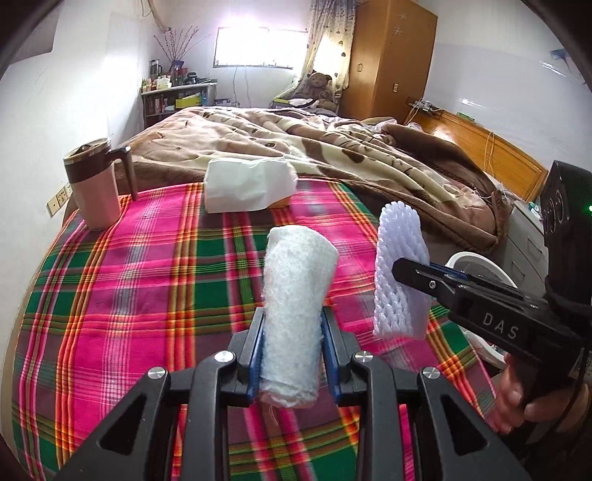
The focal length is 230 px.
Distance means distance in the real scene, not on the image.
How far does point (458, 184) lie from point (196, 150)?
1.121 m

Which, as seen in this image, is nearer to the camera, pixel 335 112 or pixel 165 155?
pixel 165 155

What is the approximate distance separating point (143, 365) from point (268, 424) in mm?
121

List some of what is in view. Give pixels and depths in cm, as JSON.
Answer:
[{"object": "plaid blanket", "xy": [130, 296], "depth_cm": 20.4}, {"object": "fuzzy white roll", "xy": [296, 296], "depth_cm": 10.7}]

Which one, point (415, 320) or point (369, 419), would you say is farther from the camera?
point (415, 320)

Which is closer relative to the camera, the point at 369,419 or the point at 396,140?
the point at 369,419

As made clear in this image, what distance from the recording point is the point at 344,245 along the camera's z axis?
0.309 metres

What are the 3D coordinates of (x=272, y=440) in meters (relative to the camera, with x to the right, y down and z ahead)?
(-0.016, 0.144, 0.134)

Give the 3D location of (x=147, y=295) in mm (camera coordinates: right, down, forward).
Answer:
(-157, 43, 209)

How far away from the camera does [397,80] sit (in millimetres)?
1449

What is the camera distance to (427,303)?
0.144m

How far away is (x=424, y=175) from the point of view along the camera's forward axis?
697mm

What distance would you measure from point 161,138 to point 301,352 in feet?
2.869

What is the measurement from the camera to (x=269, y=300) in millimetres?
108

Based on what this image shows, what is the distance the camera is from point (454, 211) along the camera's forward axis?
0.659 metres

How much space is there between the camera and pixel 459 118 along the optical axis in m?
1.152

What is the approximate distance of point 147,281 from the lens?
22.2 cm

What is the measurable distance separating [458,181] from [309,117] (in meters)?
1.036
